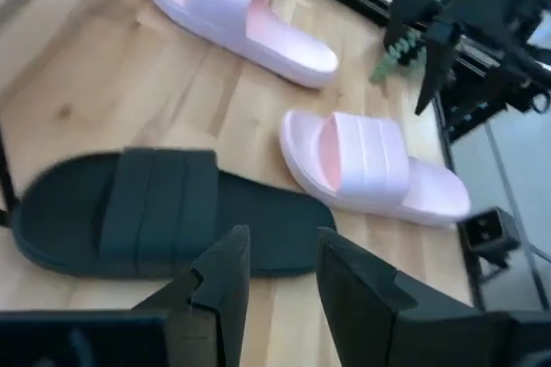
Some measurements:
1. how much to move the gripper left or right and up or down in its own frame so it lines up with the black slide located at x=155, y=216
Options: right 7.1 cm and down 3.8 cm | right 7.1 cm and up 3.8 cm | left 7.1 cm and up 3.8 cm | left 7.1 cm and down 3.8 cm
left 7.1 cm and down 3.8 cm
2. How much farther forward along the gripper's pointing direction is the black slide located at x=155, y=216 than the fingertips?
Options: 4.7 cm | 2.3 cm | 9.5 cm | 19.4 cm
9.5 cm
